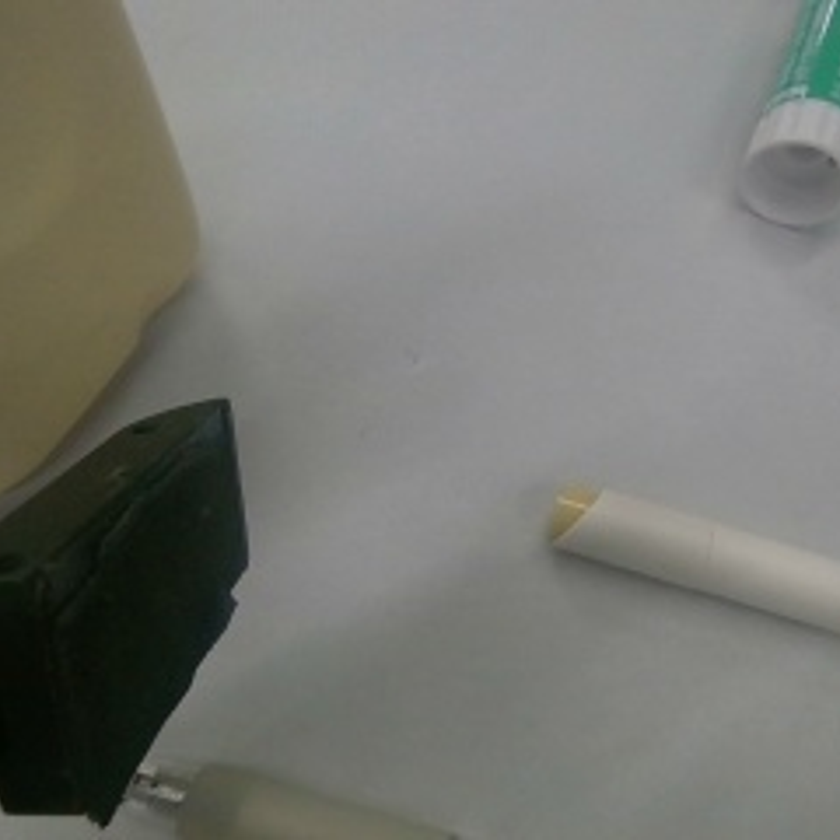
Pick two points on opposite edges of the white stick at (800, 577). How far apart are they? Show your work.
Physical size ≈ 1.2 cm
Edges: (788, 618), (808, 551)
Size in the image = √((808 - 788)² + (618 - 551)²) = 70 px
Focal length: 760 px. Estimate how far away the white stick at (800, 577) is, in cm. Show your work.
Distance = focal length × physical size / size in the image = 760 × 1.2 / 70 = 13.0 cm
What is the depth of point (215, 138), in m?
0.189
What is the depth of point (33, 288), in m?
0.116
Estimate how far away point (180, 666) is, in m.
0.079
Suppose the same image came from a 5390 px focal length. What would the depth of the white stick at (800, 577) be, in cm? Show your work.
Distance = focal length × physical size / size in the image = 5390 × 1.2 / 70 = 92.4 cm
